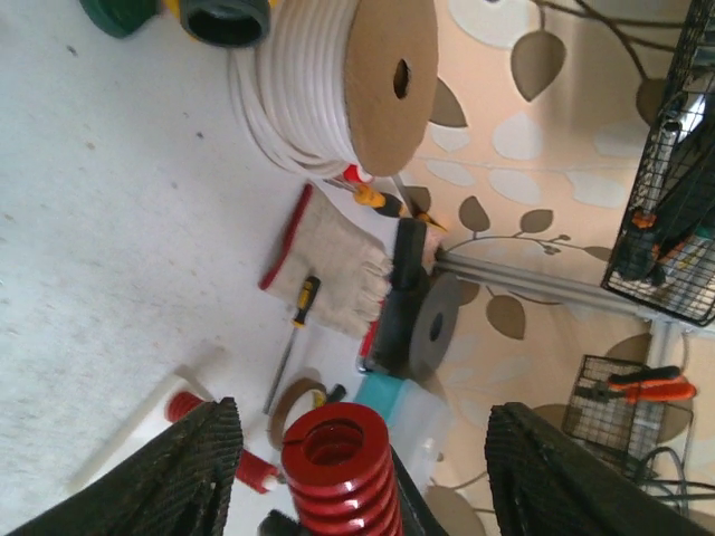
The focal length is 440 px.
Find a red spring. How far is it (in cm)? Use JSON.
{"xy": [336, 457], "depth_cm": 13.8}
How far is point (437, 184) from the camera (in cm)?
67.5
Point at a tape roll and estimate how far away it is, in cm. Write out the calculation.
Position in the image: (306, 388)
Edges: (268, 435), (319, 382)
Span in the image = sqrt((319 - 268)^2 + (435 - 382)^2) = 74 px
Actual span: about 9.1 cm
Depth = focal length * actual span / span in the image = 440 * 9.1 / 74 = 54.1 cm
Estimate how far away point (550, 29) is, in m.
0.38
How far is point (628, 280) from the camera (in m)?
0.37
